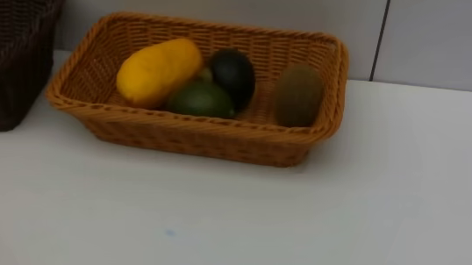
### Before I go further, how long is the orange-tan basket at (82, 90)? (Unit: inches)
Maybe 11.6 inches.

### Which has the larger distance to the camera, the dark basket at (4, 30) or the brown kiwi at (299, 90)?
The more distant is the dark basket.

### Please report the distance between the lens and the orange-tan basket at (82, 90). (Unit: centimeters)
Roughly 58.0 centimeters from the viewpoint.

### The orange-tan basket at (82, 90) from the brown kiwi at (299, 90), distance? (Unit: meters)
I'd say 0.235 meters.

